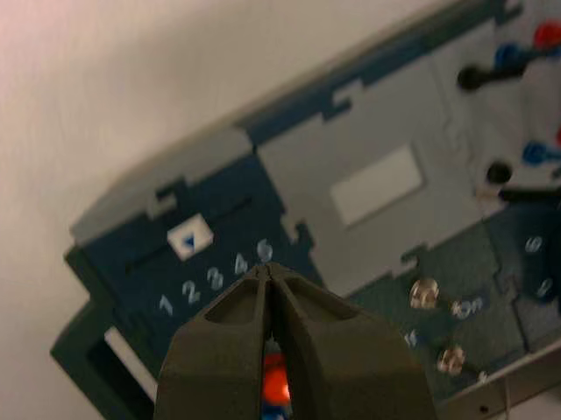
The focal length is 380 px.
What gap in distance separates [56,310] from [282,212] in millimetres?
194

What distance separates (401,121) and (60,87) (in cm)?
20.8

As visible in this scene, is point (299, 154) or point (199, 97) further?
point (199, 97)

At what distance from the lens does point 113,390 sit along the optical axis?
0.198 meters

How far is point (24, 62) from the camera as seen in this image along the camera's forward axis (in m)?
0.224

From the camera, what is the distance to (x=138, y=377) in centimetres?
21.4

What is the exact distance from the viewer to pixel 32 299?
0.259 metres

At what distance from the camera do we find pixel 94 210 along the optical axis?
188 millimetres

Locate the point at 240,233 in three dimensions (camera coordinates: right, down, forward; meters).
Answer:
(-0.021, 0.012, 0.194)

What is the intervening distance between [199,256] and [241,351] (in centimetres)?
12.1

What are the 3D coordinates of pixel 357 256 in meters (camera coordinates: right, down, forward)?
(0.042, 0.026, 0.214)

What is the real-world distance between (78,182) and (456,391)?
28.8cm

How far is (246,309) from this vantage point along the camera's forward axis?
3.78 inches

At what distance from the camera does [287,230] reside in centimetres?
20.0

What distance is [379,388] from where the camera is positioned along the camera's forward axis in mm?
71

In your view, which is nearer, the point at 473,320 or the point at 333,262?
the point at 333,262

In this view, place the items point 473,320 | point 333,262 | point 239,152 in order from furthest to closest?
point 473,320, point 333,262, point 239,152

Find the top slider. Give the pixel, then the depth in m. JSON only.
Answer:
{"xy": [190, 239], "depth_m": 0.188}
